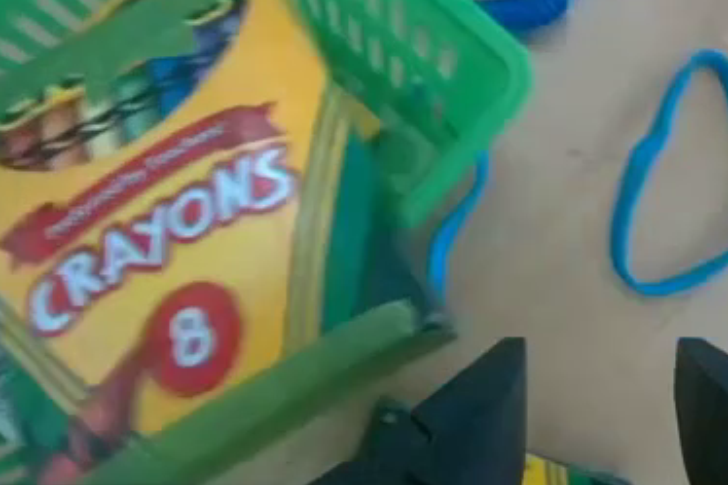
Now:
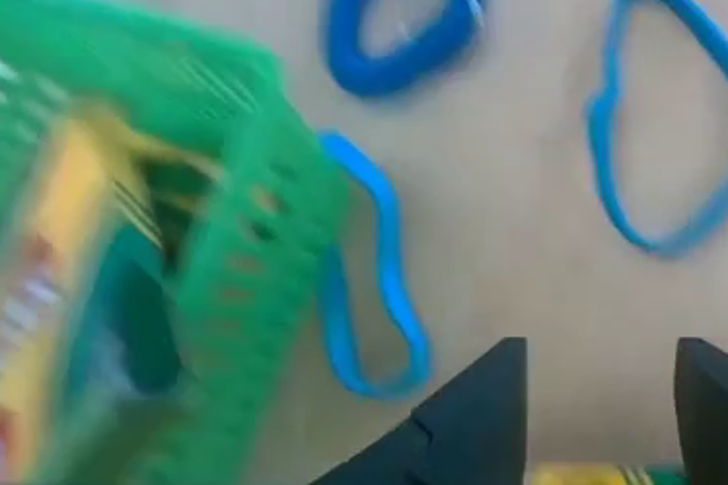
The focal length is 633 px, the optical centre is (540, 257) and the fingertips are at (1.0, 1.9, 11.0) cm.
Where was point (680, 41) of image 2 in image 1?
[720, 123]
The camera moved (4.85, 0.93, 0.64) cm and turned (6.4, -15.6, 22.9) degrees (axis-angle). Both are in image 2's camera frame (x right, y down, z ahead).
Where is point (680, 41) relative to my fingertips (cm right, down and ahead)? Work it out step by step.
Same point in image 1: (720, 123)
Lens distortion: small
With the camera's turn undone = (720, 123) rotated by (-6.4, 15.6, -22.9) degrees = (853, 83)
Shift in x = 853 − 680 = 173 px
Pixels from centre = 853 − 540 = 313 px
Depth = (focal length × move right − pixels from centre × move ahead) / shift = (633 × 4.85 − 313 × 0.64) / 173 = (3070.05 − 200.32) / 173 = 2869.73 / 173 = 16.6 cm
Right of the camera = (x − centre x) × depth / focal length = (680 − 540) × 16.6 / 633 = 3.7 cm
Down from the camera = (y − centre y) × depth / focal length = (41 − 257) × 16.6 / 633 = -5.7 cm
From the fingertips = (right, down, depth) − fingertips = (3.7, -5.7, 16.6) − (1.0, 1.9, 11.0) = (2.7, -7.6, 5.6) cm
Is that point where the fingertips would close? no
